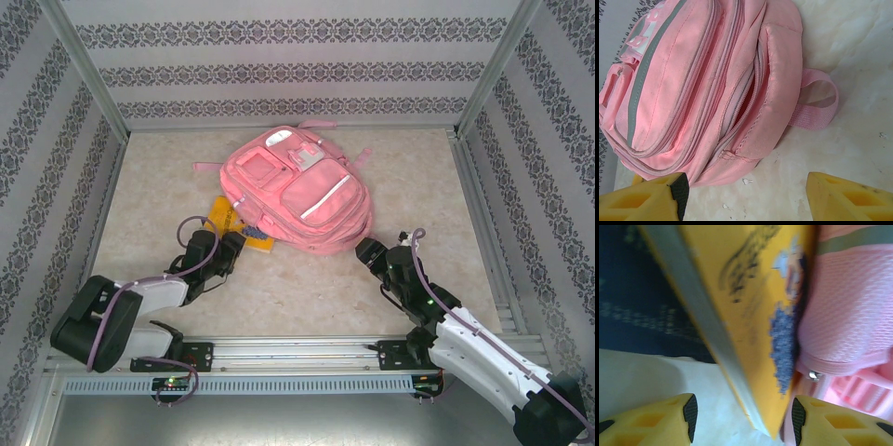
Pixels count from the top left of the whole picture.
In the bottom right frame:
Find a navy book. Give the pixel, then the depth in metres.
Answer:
[632,294], 0.061 metres

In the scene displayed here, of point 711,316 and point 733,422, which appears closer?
point 711,316

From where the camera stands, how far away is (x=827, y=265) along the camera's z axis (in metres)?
0.113

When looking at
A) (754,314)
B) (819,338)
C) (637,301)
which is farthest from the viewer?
(819,338)

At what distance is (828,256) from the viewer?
0.367 ft

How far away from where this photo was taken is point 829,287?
11.3cm

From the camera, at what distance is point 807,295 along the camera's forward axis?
0.138 m

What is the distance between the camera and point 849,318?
109 millimetres

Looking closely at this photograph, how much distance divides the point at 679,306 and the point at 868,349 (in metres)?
0.118

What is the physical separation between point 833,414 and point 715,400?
0.078 meters

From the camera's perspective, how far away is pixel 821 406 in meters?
0.077

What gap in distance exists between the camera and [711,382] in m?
0.118

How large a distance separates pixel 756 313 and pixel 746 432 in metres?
0.132

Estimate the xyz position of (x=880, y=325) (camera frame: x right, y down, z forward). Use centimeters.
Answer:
(8.4, -0.6, 11.0)

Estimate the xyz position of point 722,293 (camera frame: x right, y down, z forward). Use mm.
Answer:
(-8, -16, 66)

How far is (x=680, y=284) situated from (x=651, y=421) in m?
0.056

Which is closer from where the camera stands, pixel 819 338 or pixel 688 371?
pixel 688 371

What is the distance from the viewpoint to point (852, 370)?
0.121m
